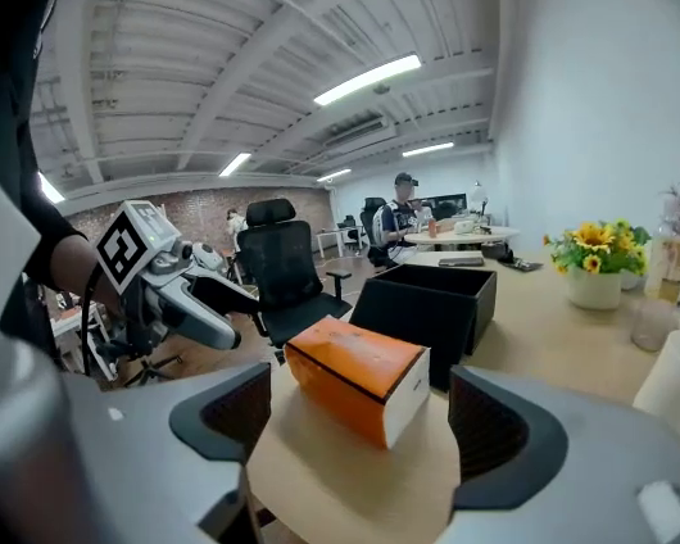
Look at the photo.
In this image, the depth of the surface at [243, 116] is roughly 246.3 cm.
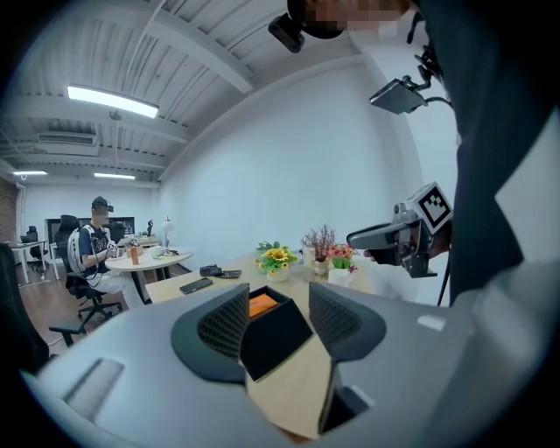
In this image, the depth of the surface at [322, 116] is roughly 100.0 cm.
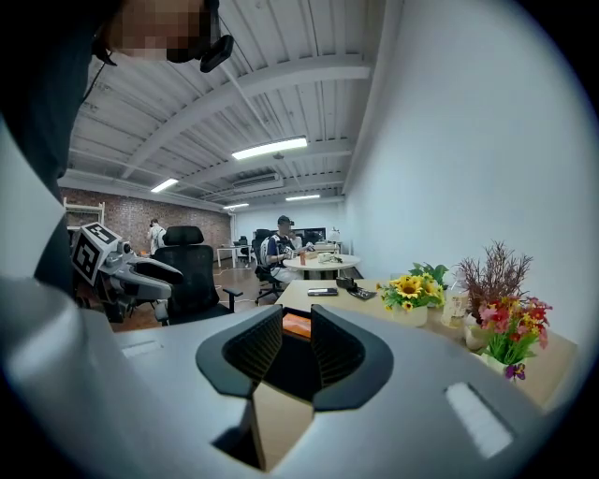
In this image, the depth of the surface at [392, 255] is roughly 153.4 cm.
